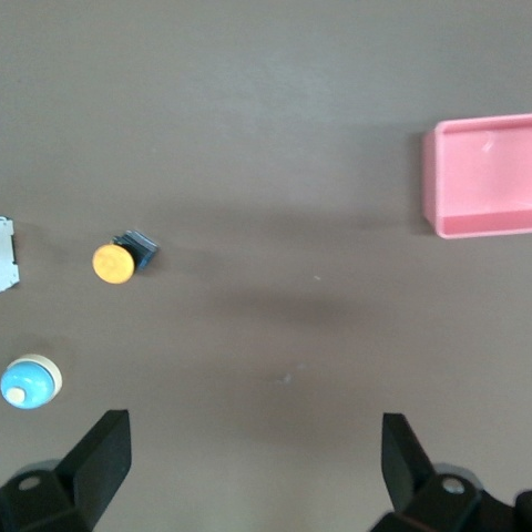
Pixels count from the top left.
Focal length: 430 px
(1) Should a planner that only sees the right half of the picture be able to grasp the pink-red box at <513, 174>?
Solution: yes
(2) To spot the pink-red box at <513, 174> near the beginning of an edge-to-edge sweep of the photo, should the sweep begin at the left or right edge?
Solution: right
